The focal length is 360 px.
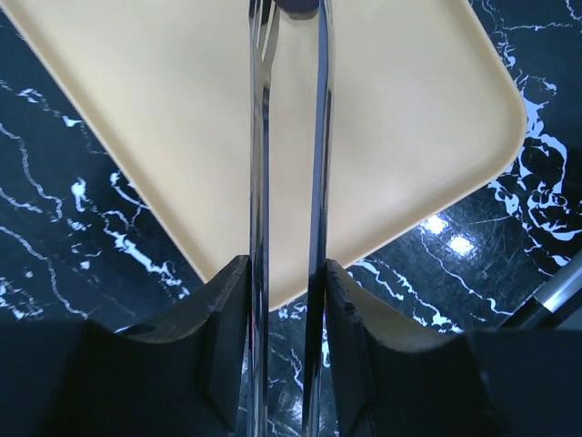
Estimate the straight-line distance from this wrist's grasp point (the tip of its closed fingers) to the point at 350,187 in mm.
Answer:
95

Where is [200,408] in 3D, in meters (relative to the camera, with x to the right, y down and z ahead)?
(-0.018, 0.037, 0.069)

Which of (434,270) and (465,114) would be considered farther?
(434,270)

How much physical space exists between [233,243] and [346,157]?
95mm

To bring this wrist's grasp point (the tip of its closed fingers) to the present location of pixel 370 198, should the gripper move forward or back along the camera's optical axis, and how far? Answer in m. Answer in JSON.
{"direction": "forward", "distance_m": 0.076}

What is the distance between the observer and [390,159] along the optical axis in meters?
0.219

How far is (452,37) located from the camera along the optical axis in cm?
20.0

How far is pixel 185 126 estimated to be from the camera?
0.228 m

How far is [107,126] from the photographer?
231mm

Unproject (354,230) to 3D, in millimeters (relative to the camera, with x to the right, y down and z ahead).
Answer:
(40, 6, 231)

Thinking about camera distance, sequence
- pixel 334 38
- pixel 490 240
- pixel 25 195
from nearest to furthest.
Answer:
pixel 334 38
pixel 490 240
pixel 25 195

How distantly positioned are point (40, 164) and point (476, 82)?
292 millimetres

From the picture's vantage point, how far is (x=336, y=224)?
0.758ft

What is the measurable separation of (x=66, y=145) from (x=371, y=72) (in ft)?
0.686

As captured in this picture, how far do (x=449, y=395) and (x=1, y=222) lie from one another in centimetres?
32.3

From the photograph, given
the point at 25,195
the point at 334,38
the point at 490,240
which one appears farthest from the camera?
the point at 25,195

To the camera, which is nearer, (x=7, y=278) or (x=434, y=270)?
(x=434, y=270)

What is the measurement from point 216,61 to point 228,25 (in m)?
0.021

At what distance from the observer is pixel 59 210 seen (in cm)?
25.5

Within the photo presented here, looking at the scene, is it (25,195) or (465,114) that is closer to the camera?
(465,114)

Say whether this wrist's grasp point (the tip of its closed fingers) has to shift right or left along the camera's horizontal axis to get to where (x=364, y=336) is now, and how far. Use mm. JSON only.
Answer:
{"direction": "right", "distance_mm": 17}

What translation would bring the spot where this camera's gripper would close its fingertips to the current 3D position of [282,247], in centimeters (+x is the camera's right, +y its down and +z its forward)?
(-0.5, -0.2, 8.9)

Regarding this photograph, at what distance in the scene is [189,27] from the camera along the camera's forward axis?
214 millimetres

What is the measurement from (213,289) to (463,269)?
0.618ft

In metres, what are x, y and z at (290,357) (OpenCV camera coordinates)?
(-0.001, 0.100, 0.261)

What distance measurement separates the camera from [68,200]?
252 mm

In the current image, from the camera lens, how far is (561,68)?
202 millimetres
